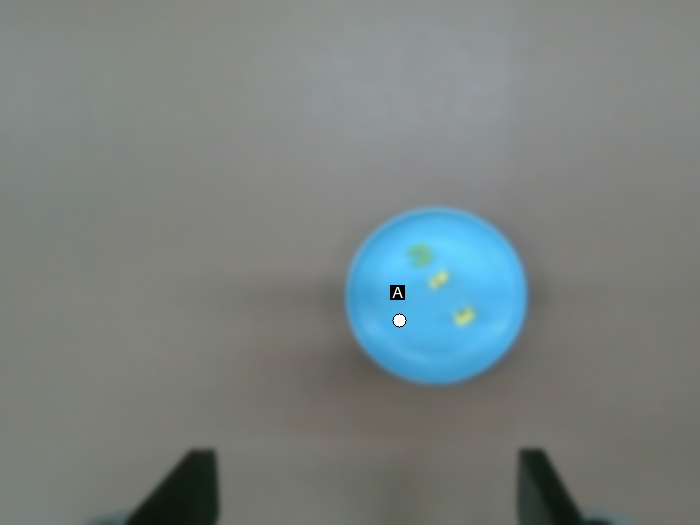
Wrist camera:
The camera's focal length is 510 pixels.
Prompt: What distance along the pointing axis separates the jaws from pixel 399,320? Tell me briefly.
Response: 41.7 centimetres or so.

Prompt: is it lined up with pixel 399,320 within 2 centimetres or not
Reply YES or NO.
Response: NO

